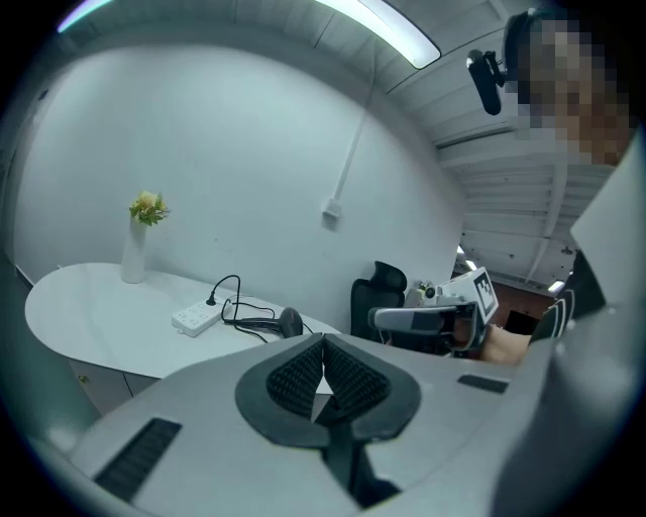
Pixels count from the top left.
direct distance point [225, 174]–the strip at pixel [198, 320] (inches)	26
distance to point [220, 168] minus distance to the strip at pixel [198, 320] (inches)	10
line length point [326, 235] to point [220, 168] (inches)	26
point [326, 235] camera range (inches)	34
camera depth of point [223, 353] (inches)	13
additional distance point [412, 210] beyond point [316, 266] (inches)	10
point [225, 174] camera depth (inches)	24
